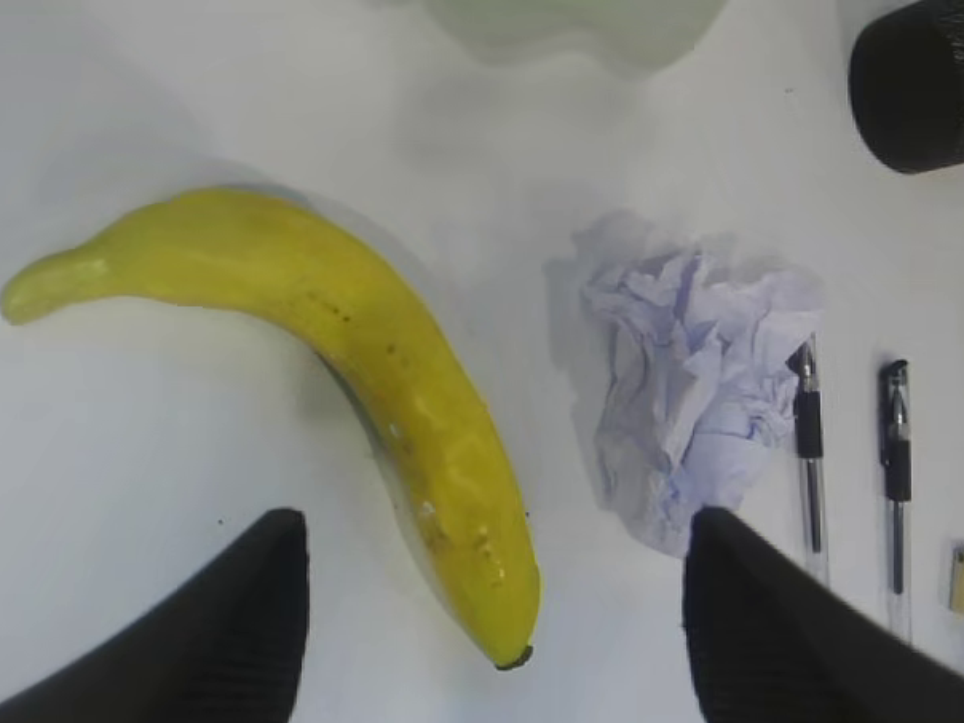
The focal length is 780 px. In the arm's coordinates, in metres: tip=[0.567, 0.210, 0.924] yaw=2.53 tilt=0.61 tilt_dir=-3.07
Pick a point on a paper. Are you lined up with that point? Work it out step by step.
Paper: pixel (709, 326)
Where the gripper would land if lowered vertically: (272, 456)
Gap right in the picture ≈ 0.138 m
Gap up in the picture ≈ 0.045 m
Picture right, in the arm's axes = (cos(yaw), sin(yaw)) = (cos(2.53), sin(2.53)) = (-0.819, 0.574)
Picture up, in the arm's axes = (-sin(yaw), cos(yaw)) = (-0.574, -0.819)
Move = gap right × picture right + gap up × picture up = 0.138 × (-0.819, 0.574) + 0.045 × (-0.574, -0.819) = (-0.139, 0.042) m
New position = tip + move = (0.567, 0.210) + (-0.139, 0.042) = (0.428, 0.252) m
Distance to move = √((-0.139)² + 0.042²) = 0.145 m
Lined up (within 0.02 m)? 0.145 ≥ 0.02, so no
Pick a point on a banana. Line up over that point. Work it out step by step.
Banana: pixel (216, 248)
Where the gripper would land if lowered vertically: (272, 456)
Gap right in the picture ≈ -0.023 m
Gap up in the picture ≈ 0.061 m
Picture right, in the arm's axes = (cos(yaw), sin(yaw)) = (cos(2.53), sin(2.53)) = (-0.819, 0.574)
Picture up, in the arm's axes = (-sin(yaw), cos(yaw)) = (-0.574, -0.819)
Move = gap right × picture right + gap up × picture up = -0.023 × (-0.819, 0.574) + 0.061 × (-0.574, -0.819) = (-0.016, -0.063) m
New position = tip + move = (0.567, 0.210) + (-0.016, -0.063) = (0.551, 0.147) m
Distance to move = √((-0.016)² + (-0.063)²) = 0.065 m
Lined up before moving (within 0.02 m)? 0.065 ≥ 0.02, so no
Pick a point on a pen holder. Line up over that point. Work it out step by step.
Pen holder: pixel (921, 67)
Where the gripper would land if lowered vertically: (272, 456)
Gap right in the picture ≈ 0.274 m
Gap up in the picture ≈ 0.163 m
Picture right, in the arm's axes = (cos(yaw), sin(yaw)) = (cos(2.53), sin(2.53)) = (-0.819, 0.574)
Picture up, in the arm's axes = (-sin(yaw), cos(yaw)) = (-0.574, -0.819)
Move = gap right × picture right + gap up × picture up = 0.274 × (-0.819, 0.574) + 0.163 × (-0.574, -0.819) = (-0.318, 0.024) m
New position = tip + move = (0.567, 0.210) + (-0.318, 0.024) = (0.249, 0.234) m
Distance to move = √((-0.318)² + 0.024²) = 0.319 m
Lined up before moving (within 0.02 m)? 0.319 ≥ 0.02, so no
